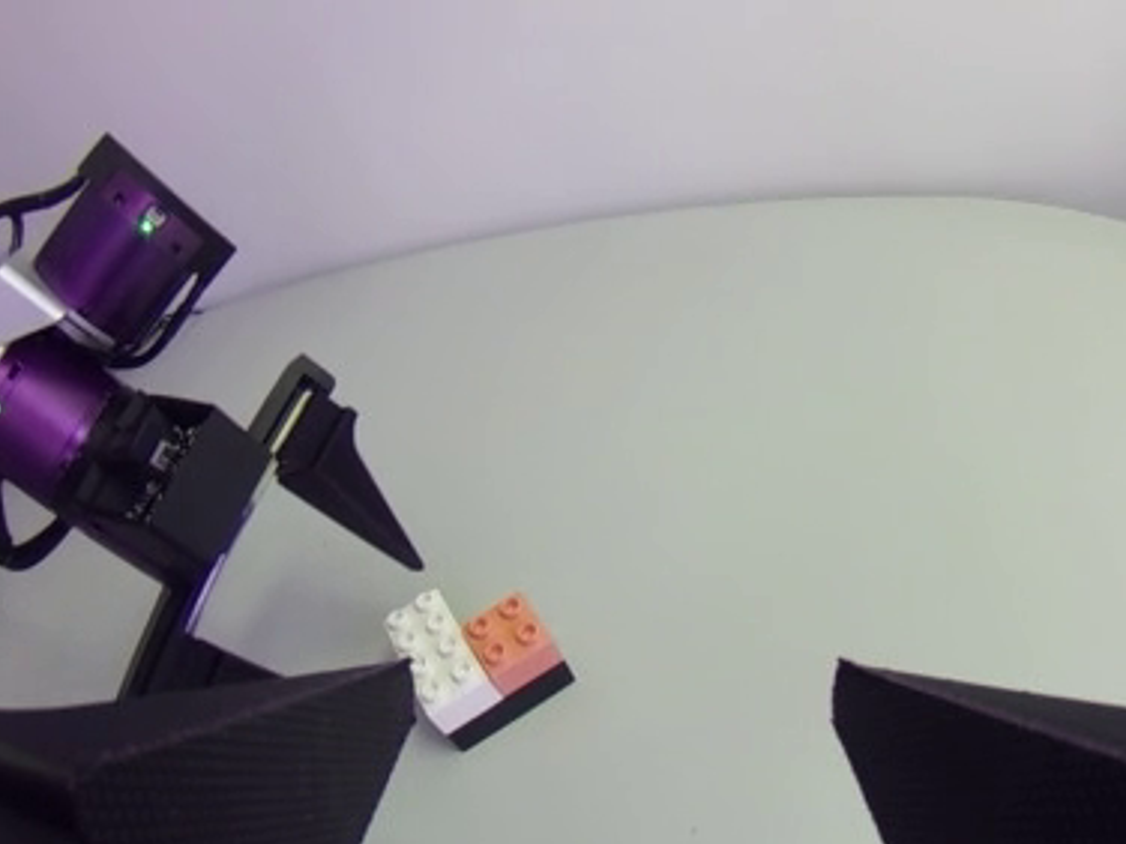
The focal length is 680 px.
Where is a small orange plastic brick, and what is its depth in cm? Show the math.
Location: (516, 647)
Endpoints: (488, 608), (533, 679)
Span in the image = √((533 - 488)² + (679 - 608)²) = 84 px
Physical span ≈ 3.6 cm
Depth = focal length × physical span / span in the image = 680 × 3.6 / 84 = 29.1 cm
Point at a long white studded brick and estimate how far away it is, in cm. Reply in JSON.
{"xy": [456, 692], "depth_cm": 27.3}
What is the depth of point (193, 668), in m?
0.205
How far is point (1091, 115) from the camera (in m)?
0.492
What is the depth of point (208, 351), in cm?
73.3
